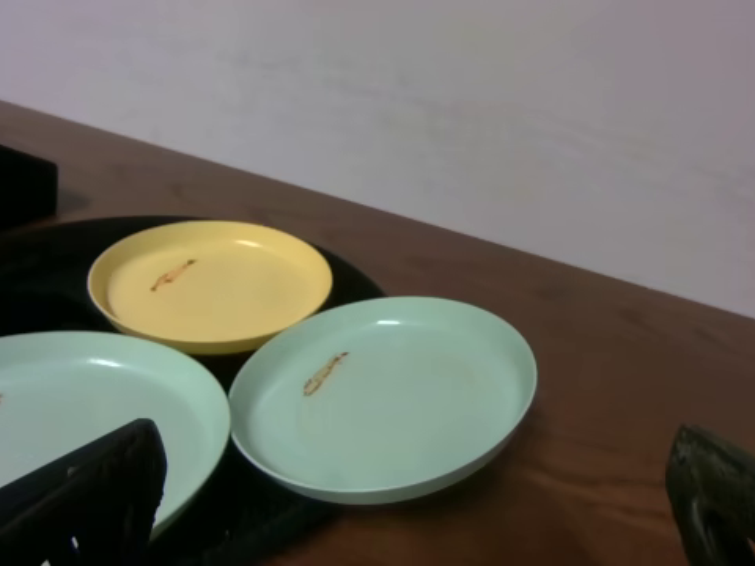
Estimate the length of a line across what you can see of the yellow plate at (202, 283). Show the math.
True size ~ 17.9 cm
Edges: (88, 286), (331, 286)
Size in pixels = 331 - 88 = 243 px
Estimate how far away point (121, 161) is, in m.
0.65
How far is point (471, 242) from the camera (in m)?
0.61
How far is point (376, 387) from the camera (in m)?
0.34
